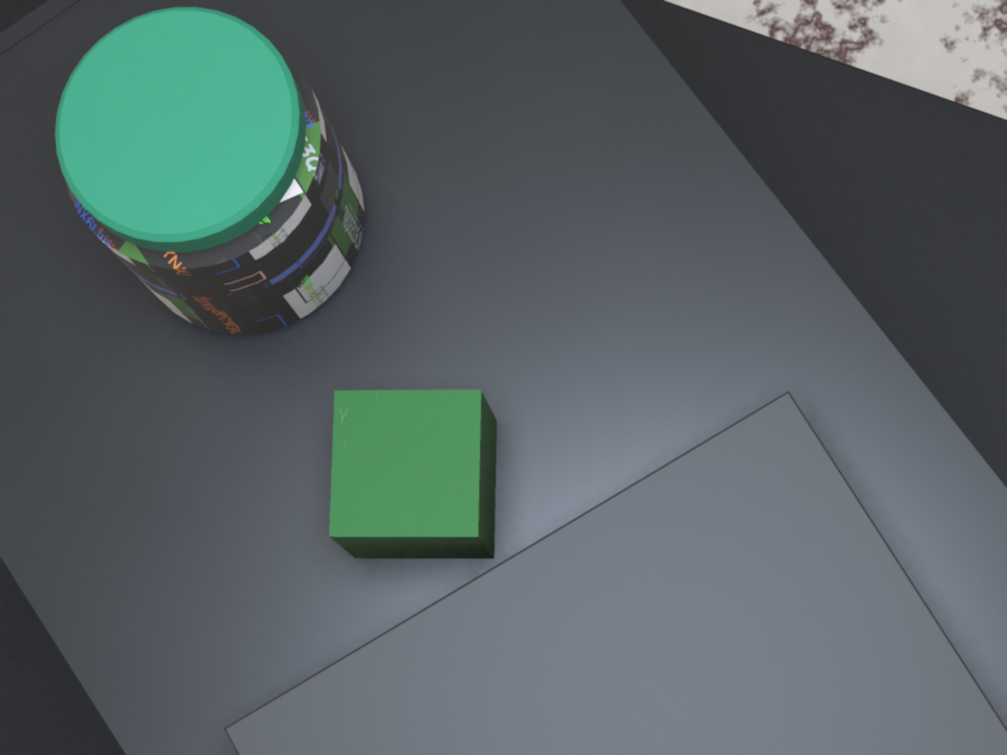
### the jar at (x=210, y=169) how wide
Tell me briefly.
That'd be about 8.5 centimeters.

### Camera distance of the cube at (x=414, y=474)? Tell me briefly.
About 68.5 centimeters.

### Say how far the cube at (x=414, y=474) is from the jar at (x=210, y=169). Tell me briefly.
They're about 12.1 centimeters apart.

### What's the distance from my viewpoint to the jar at (x=210, y=169)? Tell me briefly.
It's roughly 65.2 centimeters from the lens.

